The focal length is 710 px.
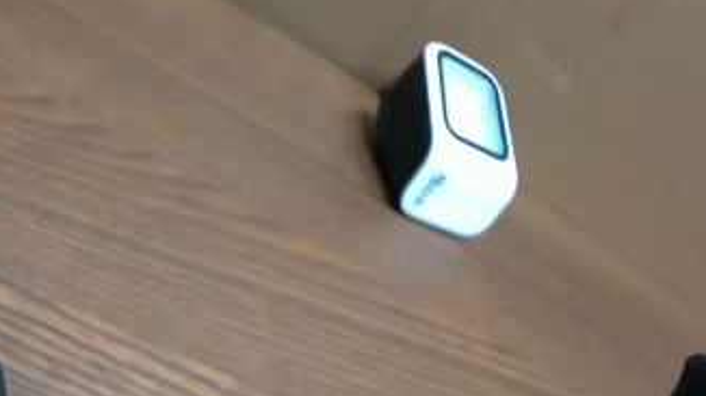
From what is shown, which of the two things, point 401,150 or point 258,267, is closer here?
point 258,267

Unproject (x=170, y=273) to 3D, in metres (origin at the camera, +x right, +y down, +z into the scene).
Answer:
(-0.086, 0.035, 0.331)

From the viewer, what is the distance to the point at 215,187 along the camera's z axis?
1.305ft

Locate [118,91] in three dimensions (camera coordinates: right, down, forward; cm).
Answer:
(-13.6, -6.1, 39.9)

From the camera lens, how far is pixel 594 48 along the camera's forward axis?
2.076 feet

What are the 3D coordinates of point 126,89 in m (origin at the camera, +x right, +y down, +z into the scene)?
(-0.133, -0.064, 0.405)

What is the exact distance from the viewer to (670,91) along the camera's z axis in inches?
26.02

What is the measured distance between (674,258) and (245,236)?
0.576 m

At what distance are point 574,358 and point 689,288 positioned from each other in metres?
0.355

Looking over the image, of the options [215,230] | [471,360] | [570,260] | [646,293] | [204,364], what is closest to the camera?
[204,364]

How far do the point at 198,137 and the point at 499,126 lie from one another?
0.799ft

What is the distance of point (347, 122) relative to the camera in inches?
22.37

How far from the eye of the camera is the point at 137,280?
0.316 meters

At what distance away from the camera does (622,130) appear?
2.254 feet

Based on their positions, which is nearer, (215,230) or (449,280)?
(215,230)

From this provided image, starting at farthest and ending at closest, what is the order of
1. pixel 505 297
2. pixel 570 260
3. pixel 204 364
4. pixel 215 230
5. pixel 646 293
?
pixel 646 293, pixel 570 260, pixel 505 297, pixel 215 230, pixel 204 364

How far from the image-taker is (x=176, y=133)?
1.340ft

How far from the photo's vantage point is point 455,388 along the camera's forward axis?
414mm

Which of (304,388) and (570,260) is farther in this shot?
(570,260)

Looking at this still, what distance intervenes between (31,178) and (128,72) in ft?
0.408

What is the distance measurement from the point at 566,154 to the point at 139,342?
51.6 cm

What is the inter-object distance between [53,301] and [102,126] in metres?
0.121

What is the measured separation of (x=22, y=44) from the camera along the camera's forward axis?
14.69 inches
